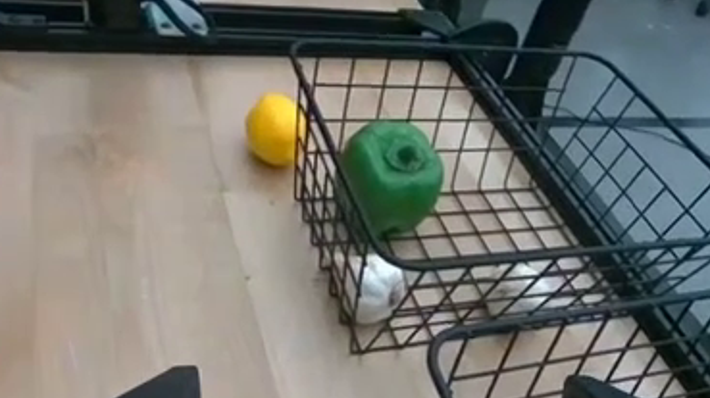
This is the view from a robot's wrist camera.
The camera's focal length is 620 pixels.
[request] If a sheet were pulled sideways across the picture so it covered the lemon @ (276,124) before the green pepper @ (391,160), which side would it come from, left or right?
[reply] left
[request] If you rotated this photo by 180 degrees, would the lemon be the higher of the two, compared with the whitish bulb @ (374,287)?
[reply] no
[request] If the picture were rotated 90 degrees to the right, would the green pepper @ (391,160) sit below or above the lemon?
[reply] below
[request] Would a line sliding down from the top of the photo reach the green pepper @ (391,160) before the whitish bulb?
[reply] yes
